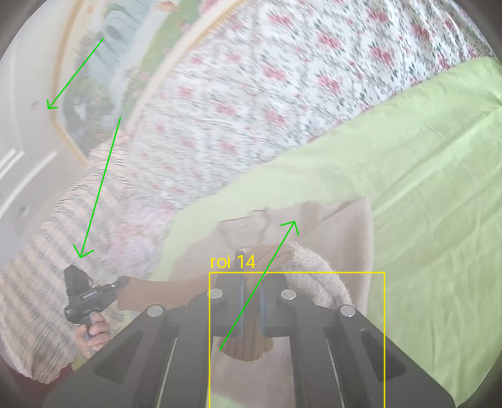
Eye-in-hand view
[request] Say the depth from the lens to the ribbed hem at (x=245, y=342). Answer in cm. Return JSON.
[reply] {"answer_cm": 8.4}
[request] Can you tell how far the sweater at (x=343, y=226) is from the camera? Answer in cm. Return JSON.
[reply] {"answer_cm": 23.5}
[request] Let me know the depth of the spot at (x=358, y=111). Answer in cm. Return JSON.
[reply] {"answer_cm": 30.9}
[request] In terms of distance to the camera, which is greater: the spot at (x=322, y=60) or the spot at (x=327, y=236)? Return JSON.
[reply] {"answer": "spot at (x=322, y=60)"}
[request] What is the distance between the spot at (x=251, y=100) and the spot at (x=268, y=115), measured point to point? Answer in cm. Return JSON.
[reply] {"answer_cm": 4.9}
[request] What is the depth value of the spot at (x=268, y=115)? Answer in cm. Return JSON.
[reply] {"answer_cm": 38.7}
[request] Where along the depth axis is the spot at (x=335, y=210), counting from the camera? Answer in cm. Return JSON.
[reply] {"answer_cm": 26.8}
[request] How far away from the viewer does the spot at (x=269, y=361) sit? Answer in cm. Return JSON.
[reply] {"answer_cm": 17.6}
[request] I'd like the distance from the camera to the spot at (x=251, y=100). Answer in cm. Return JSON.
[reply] {"answer_cm": 37.6}
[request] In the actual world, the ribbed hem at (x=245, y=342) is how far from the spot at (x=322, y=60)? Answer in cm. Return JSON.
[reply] {"answer_cm": 43.6}
